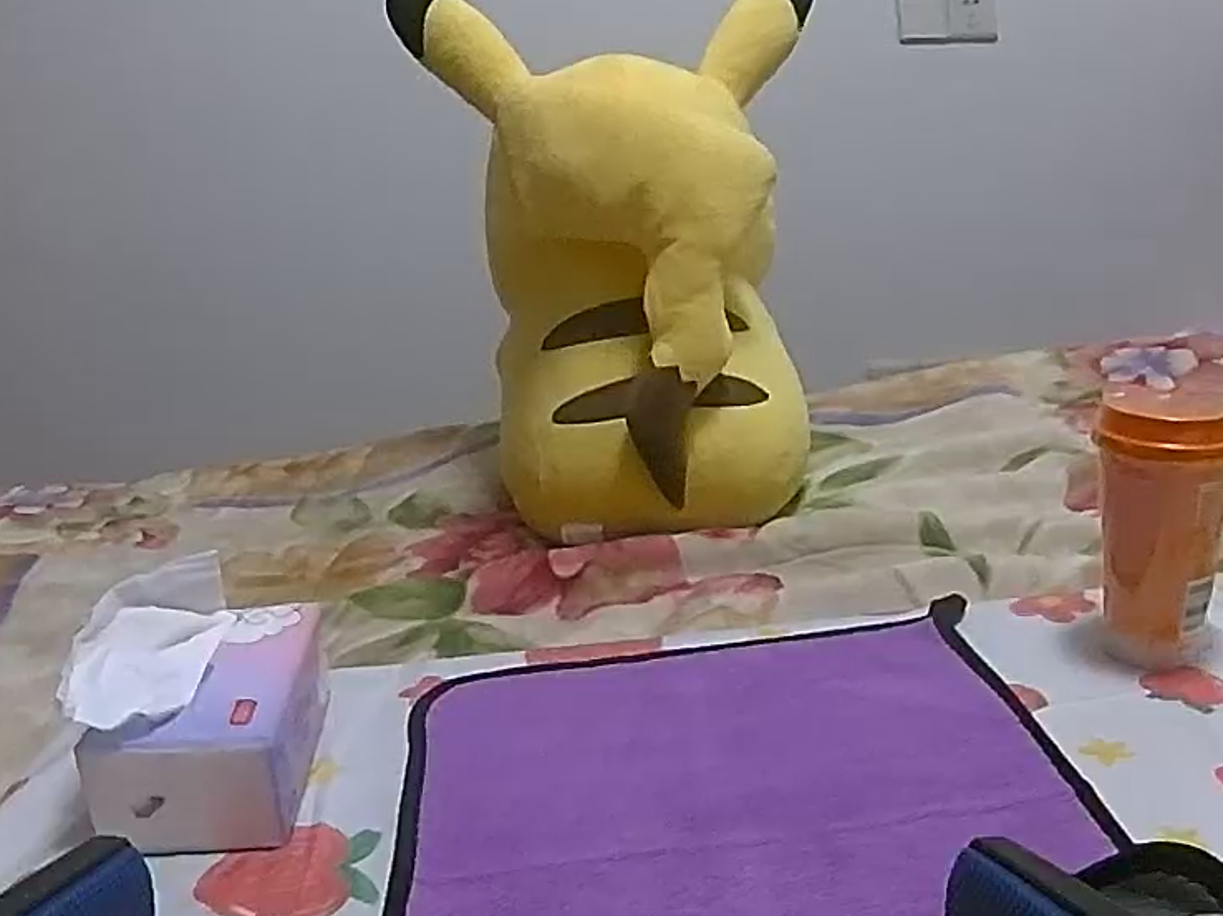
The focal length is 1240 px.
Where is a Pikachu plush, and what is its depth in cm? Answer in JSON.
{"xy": [637, 279], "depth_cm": 85.8}
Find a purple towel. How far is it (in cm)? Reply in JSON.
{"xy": [736, 794], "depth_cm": 52.0}
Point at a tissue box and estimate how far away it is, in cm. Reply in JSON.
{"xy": [203, 724], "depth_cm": 50.4}
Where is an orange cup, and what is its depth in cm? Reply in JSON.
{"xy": [1160, 524], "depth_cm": 56.4}
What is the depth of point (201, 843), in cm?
51.1
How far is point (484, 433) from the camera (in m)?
1.157
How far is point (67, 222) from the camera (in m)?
1.762
